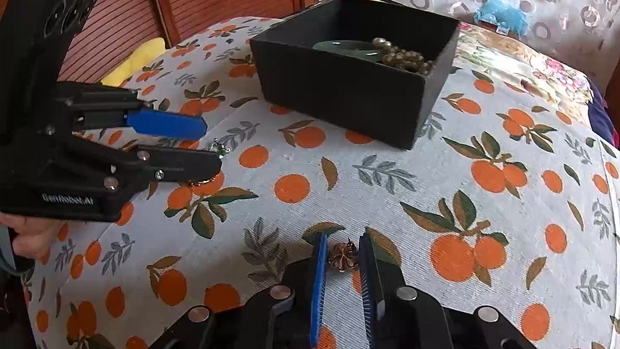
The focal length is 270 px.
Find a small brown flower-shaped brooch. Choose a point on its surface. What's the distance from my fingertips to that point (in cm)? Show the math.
Where the fingertips would meet: pixel (345, 249), depth ≈ 12.9 cm
Small brown flower-shaped brooch: pixel (342, 256), depth ≈ 12.4 cm
Ahead = object depth − fingertip depth = 12.4 − 12.9 = -0.5 cm
Right of the fingertips ≈ -0.1 cm
Down from the fingertips ≈ 0.2 cm
Straight-line distance = √(ahead² + right² + down²) = √((-0.5)² + (-0.1)² + 0.2²) = 0.5 cm
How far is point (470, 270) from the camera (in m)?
0.120
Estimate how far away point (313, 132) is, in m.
0.183
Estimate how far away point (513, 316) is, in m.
0.101
